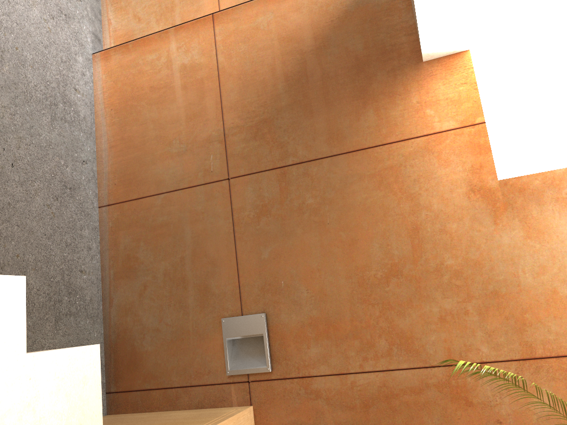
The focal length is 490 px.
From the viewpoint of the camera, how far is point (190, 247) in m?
2.46

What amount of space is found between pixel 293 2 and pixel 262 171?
2.90ft

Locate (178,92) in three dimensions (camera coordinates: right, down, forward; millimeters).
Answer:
(-566, -644, 2637)

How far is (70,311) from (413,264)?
1.62 metres

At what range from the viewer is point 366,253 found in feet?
7.10

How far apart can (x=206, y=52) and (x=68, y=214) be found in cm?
110

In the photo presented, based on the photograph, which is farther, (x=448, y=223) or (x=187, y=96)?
(x=187, y=96)

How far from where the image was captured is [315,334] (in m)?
2.18

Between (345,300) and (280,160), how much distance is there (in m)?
0.73

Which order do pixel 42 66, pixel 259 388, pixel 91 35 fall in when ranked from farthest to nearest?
pixel 91 35 → pixel 42 66 → pixel 259 388

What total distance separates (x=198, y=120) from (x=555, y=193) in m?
1.69

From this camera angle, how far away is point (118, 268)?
258cm

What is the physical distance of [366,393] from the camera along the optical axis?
6.79 feet

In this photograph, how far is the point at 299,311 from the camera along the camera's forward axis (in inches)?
87.5

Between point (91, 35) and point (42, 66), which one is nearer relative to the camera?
point (42, 66)

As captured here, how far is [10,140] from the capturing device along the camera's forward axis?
2.21m

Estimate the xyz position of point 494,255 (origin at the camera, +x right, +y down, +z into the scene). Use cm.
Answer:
(86, 18, 199)

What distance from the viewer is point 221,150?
2490 mm

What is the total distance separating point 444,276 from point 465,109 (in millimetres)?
724

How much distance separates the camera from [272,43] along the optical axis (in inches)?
98.1

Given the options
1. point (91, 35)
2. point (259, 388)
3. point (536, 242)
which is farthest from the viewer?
point (91, 35)

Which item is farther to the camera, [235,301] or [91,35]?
[91,35]

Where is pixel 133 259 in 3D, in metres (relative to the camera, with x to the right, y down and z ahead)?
(-0.78, 0.25, 2.56)
